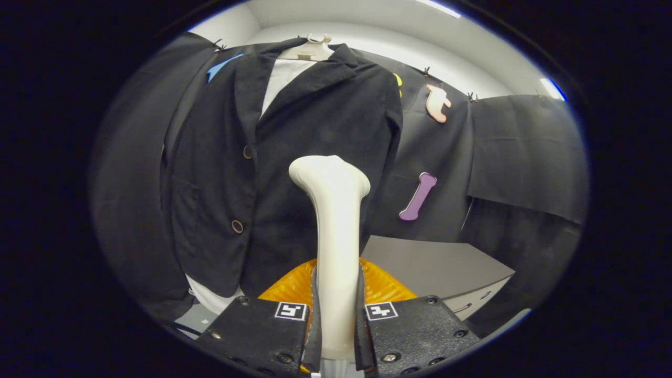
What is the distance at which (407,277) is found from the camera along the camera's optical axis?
277 mm

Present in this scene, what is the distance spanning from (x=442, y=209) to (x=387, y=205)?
14.47 inches

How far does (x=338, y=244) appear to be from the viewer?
4.41 inches

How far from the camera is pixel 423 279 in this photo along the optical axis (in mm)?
275

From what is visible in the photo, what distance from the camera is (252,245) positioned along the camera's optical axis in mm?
226

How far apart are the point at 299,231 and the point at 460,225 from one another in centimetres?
102.1

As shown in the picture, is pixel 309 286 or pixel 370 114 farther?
pixel 370 114

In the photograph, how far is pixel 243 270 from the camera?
22.8cm

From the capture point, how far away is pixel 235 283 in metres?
0.22

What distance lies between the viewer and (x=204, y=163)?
0.20m

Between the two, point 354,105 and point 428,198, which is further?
point 428,198

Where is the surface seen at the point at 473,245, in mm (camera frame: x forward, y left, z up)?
(714, -784, -366)

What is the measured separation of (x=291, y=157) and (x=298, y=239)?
135 mm

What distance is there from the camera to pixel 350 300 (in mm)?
85

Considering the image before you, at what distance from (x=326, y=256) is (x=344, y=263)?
0.01 meters

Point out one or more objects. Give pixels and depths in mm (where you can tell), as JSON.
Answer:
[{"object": "black blazer", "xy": [293, 157]}, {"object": "white shirt", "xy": [281, 79], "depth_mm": 212}, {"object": "grey table", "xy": [440, 265], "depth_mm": 338}, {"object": "garment steamer", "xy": [336, 231], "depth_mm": 117}, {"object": "pale mannequin", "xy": [307, 49]}]

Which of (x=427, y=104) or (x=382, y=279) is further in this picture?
(x=427, y=104)

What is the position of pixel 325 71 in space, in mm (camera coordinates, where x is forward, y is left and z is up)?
(212, 26, 231)
